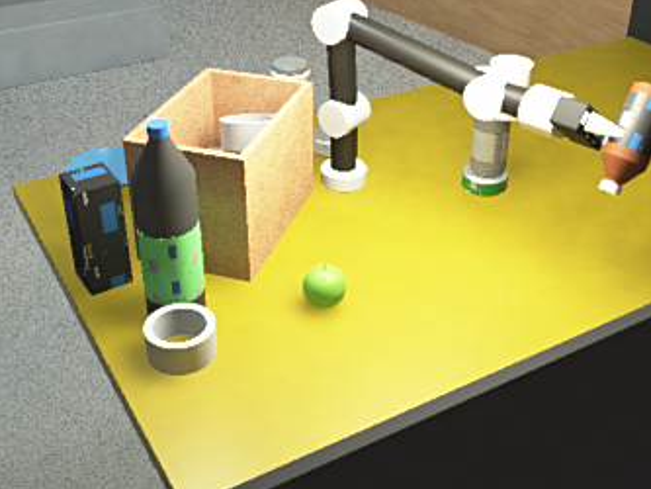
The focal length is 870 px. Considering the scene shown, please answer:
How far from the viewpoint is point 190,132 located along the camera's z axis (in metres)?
1.513

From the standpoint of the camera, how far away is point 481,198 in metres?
1.605

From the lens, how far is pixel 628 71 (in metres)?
2.112

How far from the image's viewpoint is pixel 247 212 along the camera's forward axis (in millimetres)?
1318

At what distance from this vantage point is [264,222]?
1401mm

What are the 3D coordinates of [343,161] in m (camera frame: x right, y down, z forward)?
(0.032, -0.154, 1.601)

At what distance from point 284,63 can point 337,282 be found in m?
0.622

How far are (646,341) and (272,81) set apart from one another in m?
0.759

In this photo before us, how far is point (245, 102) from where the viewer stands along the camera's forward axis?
155.6 cm

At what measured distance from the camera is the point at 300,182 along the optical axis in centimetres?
154.1

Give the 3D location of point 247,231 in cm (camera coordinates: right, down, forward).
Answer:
(-12.0, -2.1, 133.7)

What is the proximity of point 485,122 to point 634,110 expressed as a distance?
1.165 feet

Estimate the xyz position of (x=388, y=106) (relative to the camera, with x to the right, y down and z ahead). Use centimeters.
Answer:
(13.9, -31.0, 193.8)

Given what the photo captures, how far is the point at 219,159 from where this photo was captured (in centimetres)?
128.1

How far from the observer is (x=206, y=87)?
60.60 inches

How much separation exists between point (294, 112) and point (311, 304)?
332mm

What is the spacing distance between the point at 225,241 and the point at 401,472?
20.39 inches
